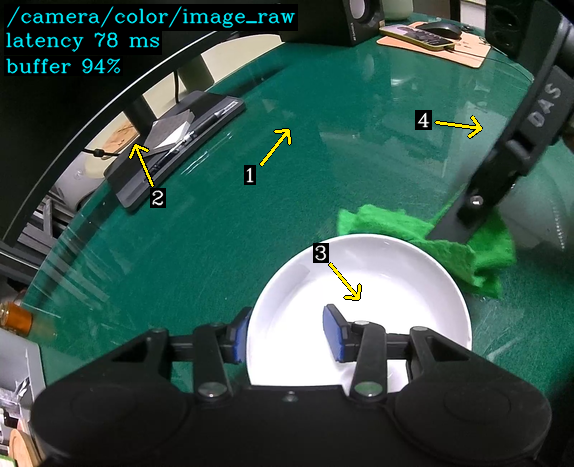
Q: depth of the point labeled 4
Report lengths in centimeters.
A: 23.1
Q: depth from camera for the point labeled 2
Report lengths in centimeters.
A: 37.1
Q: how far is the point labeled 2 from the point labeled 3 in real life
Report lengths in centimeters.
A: 42.6
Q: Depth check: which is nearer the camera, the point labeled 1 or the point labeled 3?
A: point labeled 3
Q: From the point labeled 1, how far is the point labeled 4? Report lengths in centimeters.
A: 23.2
